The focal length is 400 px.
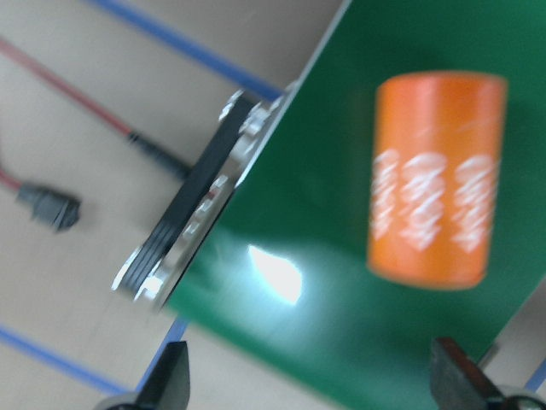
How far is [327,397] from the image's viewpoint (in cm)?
20.7

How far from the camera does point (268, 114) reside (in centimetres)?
21.6

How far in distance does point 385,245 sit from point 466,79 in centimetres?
7.0

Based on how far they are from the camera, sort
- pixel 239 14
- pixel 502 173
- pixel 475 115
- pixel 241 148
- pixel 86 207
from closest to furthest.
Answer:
pixel 475 115
pixel 502 173
pixel 241 148
pixel 239 14
pixel 86 207

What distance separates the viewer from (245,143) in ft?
0.702

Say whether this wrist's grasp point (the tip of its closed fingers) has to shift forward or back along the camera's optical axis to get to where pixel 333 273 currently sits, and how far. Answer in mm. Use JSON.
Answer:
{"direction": "forward", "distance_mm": 33}

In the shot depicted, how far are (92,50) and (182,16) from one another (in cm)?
6.1

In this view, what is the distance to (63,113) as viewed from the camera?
25.4 centimetres

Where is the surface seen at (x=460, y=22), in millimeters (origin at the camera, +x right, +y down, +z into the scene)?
(81, -81, 174)

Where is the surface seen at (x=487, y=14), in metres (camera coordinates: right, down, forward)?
(0.093, -0.084, 0.173)

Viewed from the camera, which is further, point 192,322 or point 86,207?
point 86,207

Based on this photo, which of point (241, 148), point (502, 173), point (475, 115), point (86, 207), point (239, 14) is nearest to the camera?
point (475, 115)

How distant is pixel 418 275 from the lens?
156 millimetres

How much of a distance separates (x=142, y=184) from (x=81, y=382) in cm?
15.3

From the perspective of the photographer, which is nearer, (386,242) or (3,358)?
(386,242)

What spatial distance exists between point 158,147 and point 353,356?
169 millimetres

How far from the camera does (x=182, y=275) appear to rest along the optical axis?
7.75 inches

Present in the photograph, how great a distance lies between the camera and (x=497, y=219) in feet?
0.612

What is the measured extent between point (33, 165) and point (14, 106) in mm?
39

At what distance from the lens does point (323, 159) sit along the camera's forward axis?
0.185 metres

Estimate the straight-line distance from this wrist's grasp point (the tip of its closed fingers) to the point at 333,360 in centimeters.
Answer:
4.9

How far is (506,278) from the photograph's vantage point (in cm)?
19.1

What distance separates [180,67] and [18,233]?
6.17 inches

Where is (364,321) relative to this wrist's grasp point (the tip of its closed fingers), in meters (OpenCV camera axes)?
(0.032, 0.000, 0.037)

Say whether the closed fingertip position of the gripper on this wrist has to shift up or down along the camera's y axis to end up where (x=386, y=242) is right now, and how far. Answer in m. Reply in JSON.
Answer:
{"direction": "up", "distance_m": 0.043}

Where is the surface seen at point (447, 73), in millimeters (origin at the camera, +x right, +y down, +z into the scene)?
(77, -59, 177)

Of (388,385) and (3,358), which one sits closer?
(388,385)
